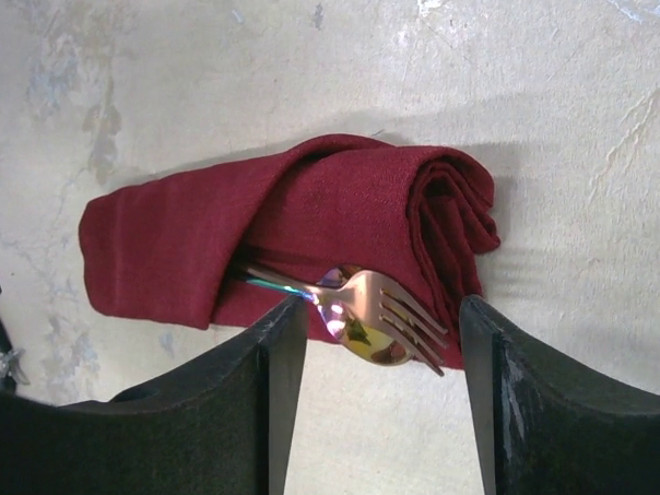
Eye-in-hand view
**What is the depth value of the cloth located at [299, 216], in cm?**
21.0 centimeters.

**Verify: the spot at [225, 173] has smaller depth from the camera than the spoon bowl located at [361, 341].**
No.

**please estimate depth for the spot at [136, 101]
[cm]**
31.6 centimeters.

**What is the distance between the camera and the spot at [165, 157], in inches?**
12.1 inches.

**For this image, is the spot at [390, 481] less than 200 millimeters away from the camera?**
No.

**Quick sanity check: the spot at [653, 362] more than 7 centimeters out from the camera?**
Yes.

